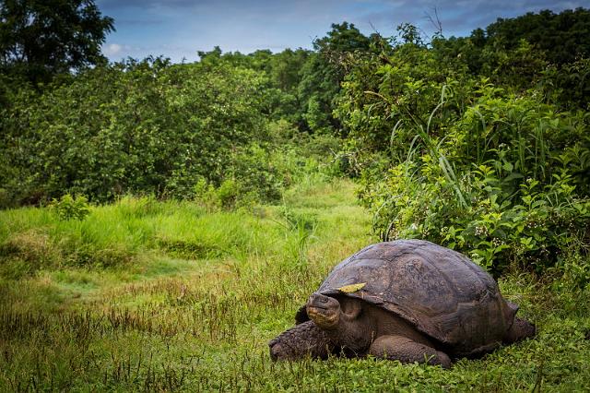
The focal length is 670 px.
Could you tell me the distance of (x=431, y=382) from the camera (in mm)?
4176

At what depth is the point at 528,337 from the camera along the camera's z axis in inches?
213

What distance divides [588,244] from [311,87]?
95.5ft

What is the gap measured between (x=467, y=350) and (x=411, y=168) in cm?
451

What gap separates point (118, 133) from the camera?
1689cm

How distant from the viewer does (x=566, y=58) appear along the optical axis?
23.1m

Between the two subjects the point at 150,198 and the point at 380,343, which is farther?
the point at 150,198

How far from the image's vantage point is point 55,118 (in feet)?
61.9

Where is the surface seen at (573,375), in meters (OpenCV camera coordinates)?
(1.78, 1.14, 4.26)

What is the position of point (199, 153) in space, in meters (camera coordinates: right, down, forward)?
(-2.61, -1.17, 18.23)

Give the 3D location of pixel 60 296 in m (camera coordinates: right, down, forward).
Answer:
(-3.14, 1.34, 8.92)

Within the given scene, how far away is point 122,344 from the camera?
5.80 meters

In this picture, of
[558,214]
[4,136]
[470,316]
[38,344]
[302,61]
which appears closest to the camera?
[470,316]

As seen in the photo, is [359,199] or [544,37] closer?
[359,199]

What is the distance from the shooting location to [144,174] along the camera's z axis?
57.5ft

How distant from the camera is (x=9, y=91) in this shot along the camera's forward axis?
24.8m

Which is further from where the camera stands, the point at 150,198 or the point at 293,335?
the point at 150,198

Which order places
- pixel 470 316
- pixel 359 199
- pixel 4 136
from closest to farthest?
pixel 470 316 < pixel 359 199 < pixel 4 136

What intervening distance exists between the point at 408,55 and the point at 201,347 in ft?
22.2

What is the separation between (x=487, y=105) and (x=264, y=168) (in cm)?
1097

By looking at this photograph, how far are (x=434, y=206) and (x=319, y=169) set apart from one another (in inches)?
654

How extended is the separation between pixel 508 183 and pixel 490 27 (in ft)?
68.6

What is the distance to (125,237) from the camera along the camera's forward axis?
37.9 feet
